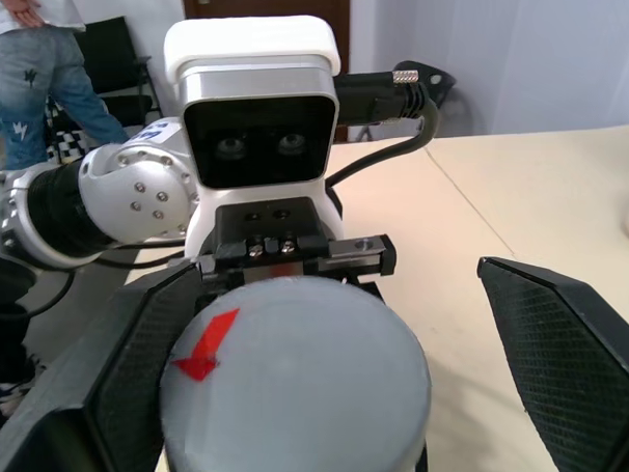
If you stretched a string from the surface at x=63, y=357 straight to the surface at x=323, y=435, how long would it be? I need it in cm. 4.1 cm
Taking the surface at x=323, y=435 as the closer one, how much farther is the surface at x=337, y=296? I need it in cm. 2.1 cm
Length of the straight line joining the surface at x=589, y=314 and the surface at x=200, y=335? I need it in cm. 6.9 cm
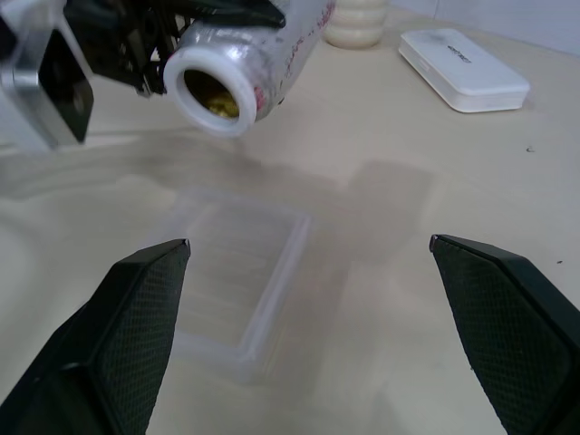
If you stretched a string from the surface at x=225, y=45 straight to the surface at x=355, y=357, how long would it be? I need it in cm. 16.0 cm
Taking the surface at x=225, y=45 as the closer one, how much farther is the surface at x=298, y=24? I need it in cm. 2.5 cm
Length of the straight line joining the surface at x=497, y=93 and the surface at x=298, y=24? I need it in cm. 28.2 cm
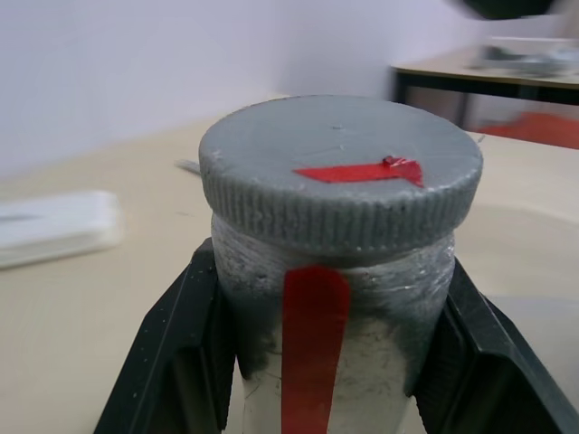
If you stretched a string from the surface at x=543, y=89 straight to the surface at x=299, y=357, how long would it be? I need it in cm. 116.6 cm
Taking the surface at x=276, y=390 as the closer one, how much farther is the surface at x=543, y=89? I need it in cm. 87.1 cm
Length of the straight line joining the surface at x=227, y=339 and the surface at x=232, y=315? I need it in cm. 0.5 cm
